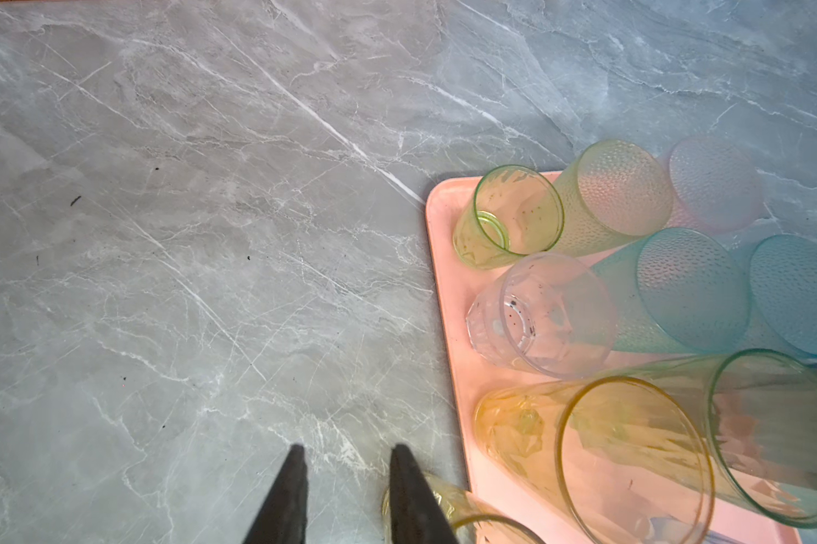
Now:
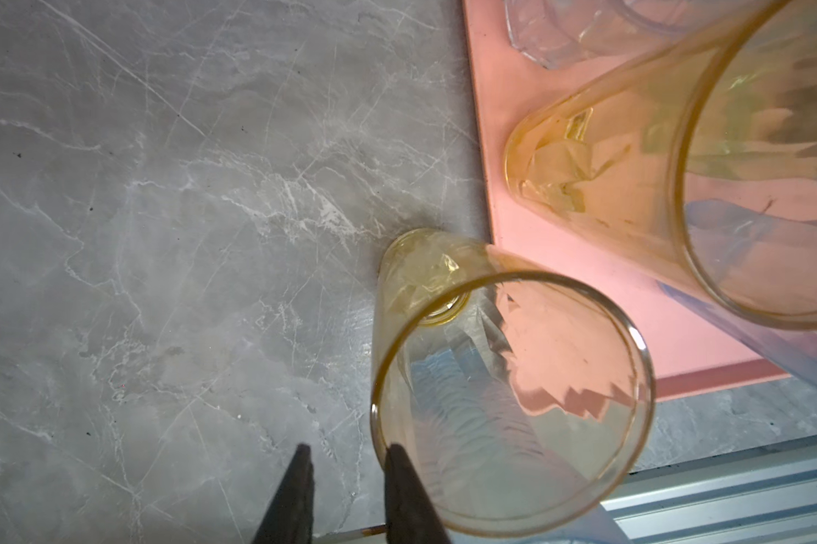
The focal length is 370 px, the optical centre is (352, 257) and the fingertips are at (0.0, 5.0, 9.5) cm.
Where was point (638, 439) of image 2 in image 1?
out of view
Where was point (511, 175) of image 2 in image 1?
[479, 436]
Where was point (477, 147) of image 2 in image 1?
[455, 411]
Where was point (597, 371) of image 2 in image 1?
out of view
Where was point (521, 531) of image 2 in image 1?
out of view
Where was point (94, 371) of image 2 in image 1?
out of view
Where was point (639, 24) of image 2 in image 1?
[533, 366]
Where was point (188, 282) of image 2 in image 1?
[222, 501]
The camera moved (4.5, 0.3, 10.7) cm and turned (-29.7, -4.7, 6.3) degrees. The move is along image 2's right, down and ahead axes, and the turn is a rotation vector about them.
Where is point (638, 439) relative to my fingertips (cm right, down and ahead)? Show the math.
Same point in image 1: out of view, so can't triangulate
Depth ≈ 10.9 cm
Right of the camera ≈ 8.5 cm
Down from the camera ≈ 5.0 cm
Offset = (right, down, depth) - fingertips = (8.5, 5.0, 10.9) - (0.0, 5.0, 9.5) = (8.5, 0.0, 1.4) cm
Would closing now pinch that exact spot? no
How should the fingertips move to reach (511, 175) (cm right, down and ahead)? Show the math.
Same point in image 1: (479, 436)
Lens distortion: small, but non-square pixels can throw off triangulation
Depth ≈ 21.3 cm
Right of the camera ≈ 9.2 cm
Down from the camera ≈ -4.4 cm
Offset = (right, down, depth) - fingertips = (9.2, -4.4, 21.3) - (0.0, 5.0, 9.5) = (9.2, -9.4, 11.8) cm
Would closing now pinch that exact spot? no
